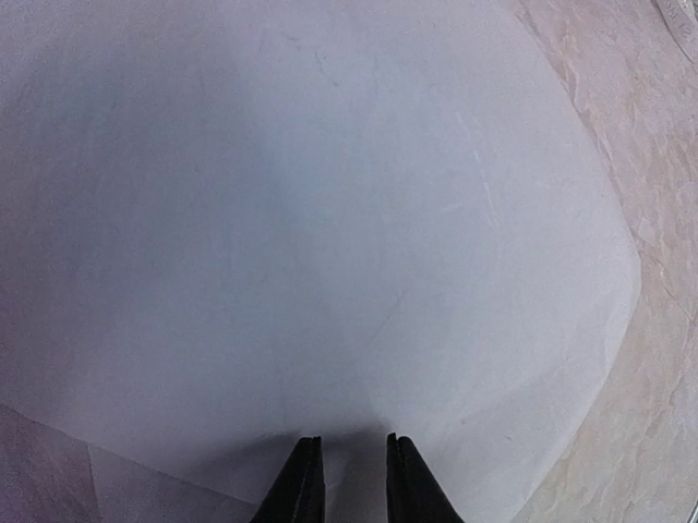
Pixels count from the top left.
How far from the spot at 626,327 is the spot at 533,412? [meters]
0.061 meters

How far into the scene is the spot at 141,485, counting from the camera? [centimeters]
8.0 centimeters

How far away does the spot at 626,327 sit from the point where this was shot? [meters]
0.130 meters

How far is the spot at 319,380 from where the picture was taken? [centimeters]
9.6 centimeters

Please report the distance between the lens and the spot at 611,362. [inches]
4.9 inches

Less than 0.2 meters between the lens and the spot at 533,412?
yes

